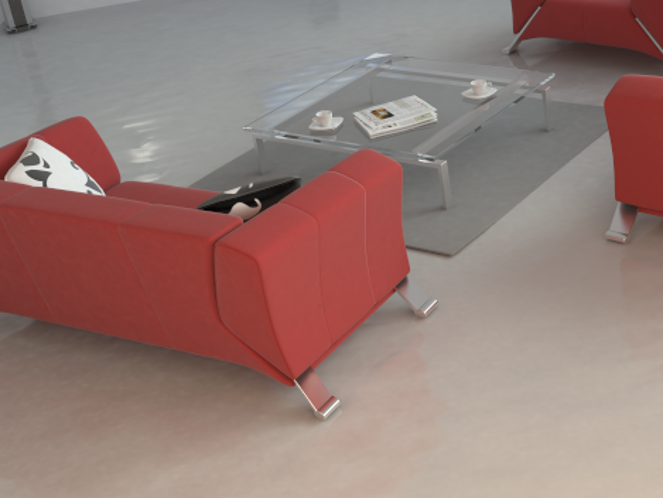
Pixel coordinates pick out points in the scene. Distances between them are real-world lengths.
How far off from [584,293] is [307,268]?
3.94ft

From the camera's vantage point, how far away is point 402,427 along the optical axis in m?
4.32

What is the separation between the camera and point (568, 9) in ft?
22.9

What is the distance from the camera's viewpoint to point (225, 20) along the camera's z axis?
29.7 feet

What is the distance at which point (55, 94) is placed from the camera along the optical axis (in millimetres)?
8144

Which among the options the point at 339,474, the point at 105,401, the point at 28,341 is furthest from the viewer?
the point at 28,341

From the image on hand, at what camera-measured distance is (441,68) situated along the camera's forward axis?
6605mm

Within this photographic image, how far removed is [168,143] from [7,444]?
8.97ft

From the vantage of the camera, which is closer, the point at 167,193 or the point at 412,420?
the point at 412,420

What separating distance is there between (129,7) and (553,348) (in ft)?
19.9

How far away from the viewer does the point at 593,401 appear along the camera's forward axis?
426cm

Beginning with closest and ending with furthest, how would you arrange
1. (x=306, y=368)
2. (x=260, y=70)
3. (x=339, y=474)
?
(x=339, y=474) → (x=306, y=368) → (x=260, y=70)

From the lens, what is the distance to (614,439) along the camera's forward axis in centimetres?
406

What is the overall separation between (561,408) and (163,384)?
1534 mm

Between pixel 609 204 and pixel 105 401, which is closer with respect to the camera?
pixel 105 401

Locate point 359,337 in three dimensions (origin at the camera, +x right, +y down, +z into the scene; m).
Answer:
(0.11, 0.34, 4.90)

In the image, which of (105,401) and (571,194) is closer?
(105,401)

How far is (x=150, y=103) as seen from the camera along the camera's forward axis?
7704mm

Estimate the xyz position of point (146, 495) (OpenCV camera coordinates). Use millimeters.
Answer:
(-601, 810, 4249)

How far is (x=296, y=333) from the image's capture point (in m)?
4.42

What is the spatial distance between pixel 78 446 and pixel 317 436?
34.1 inches

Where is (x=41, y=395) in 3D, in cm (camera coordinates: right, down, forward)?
(-109, 55, 493)

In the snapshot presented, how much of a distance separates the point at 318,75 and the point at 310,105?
132 centimetres
